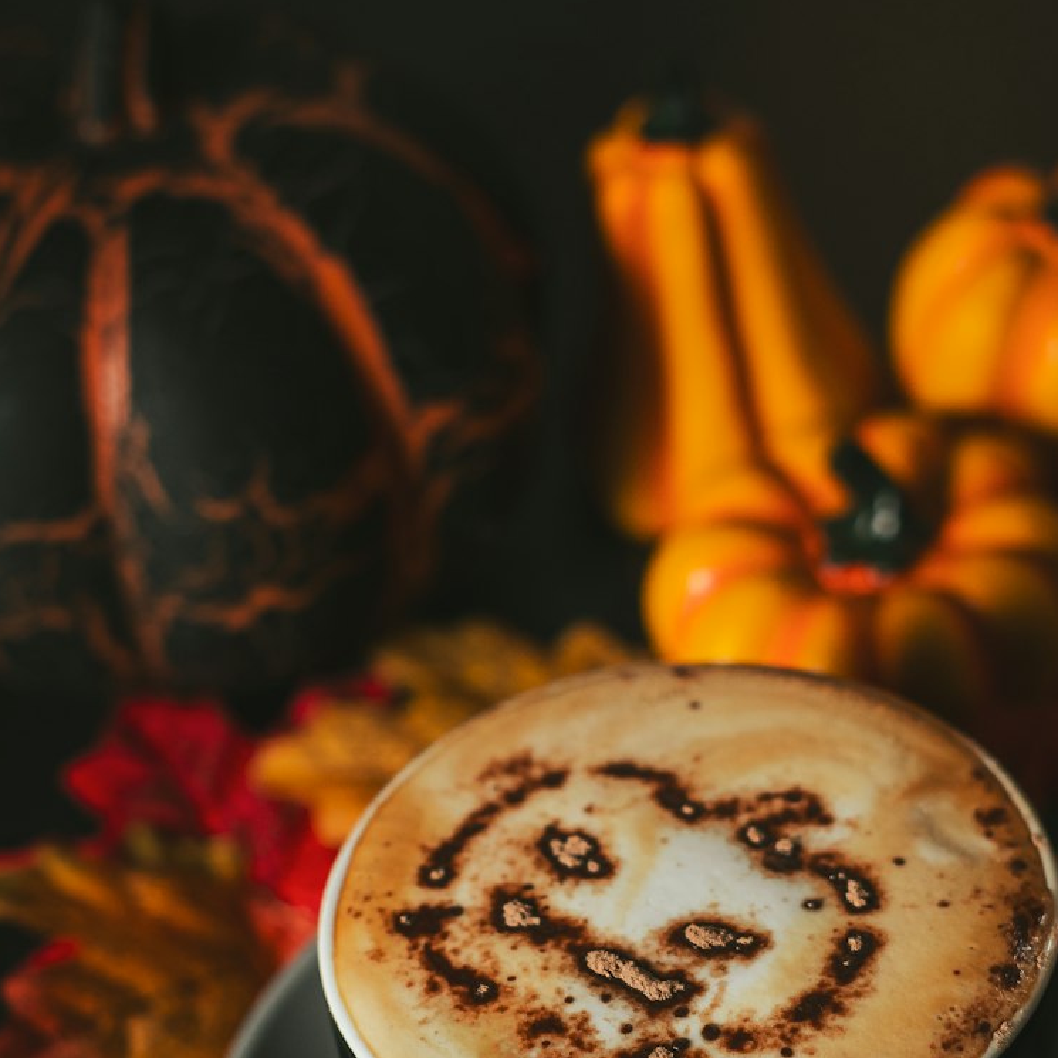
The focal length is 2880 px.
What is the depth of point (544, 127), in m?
0.734
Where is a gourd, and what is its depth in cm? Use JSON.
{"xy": [707, 311], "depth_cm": 57.2}
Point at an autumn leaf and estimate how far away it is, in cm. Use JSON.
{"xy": [406, 712], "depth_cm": 54.0}
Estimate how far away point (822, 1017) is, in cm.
39.1
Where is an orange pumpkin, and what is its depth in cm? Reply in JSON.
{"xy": [879, 567], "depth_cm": 52.4}
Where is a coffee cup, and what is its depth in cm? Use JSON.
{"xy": [723, 1010], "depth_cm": 39.4}
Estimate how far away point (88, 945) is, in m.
0.502
